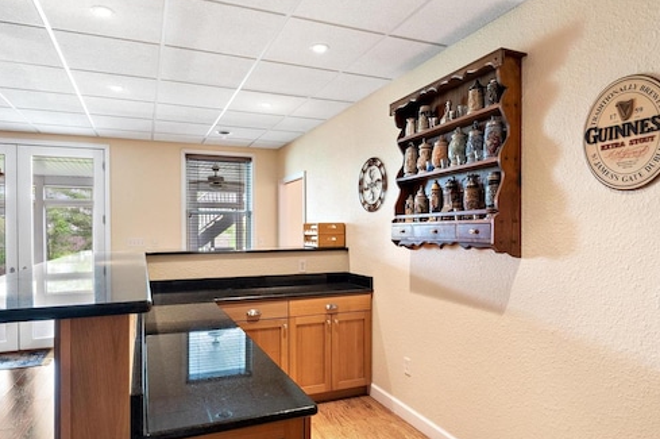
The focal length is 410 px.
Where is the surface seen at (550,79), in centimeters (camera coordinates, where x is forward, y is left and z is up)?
(197, -102, 65)

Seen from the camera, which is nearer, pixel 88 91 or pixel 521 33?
pixel 521 33

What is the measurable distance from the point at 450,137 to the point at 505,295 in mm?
960

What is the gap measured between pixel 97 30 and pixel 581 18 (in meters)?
2.40

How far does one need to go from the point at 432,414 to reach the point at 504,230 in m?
1.37

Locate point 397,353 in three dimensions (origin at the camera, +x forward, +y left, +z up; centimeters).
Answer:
(305, -50, -100)

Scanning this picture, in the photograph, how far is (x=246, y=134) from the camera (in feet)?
15.6

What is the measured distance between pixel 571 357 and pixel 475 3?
68.1 inches

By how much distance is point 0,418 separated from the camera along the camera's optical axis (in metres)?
2.93

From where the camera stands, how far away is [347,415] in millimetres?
3006

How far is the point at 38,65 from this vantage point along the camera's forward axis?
270cm

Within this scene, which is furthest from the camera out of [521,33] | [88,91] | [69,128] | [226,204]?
[226,204]

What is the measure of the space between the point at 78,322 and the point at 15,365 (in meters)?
4.44

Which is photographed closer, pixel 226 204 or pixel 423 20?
pixel 423 20

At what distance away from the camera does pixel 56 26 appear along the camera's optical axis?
220 cm

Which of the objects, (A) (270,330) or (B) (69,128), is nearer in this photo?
(A) (270,330)

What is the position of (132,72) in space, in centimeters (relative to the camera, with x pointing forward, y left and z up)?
(284, 138, 102)

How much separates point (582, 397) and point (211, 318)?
1818mm

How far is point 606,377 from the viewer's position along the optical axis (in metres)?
1.70

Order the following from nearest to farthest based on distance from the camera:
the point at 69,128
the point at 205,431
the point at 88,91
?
the point at 205,431 → the point at 88,91 → the point at 69,128

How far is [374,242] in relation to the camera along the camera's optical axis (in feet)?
11.1

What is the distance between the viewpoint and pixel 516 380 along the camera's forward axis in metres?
2.10

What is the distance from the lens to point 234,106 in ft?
12.0
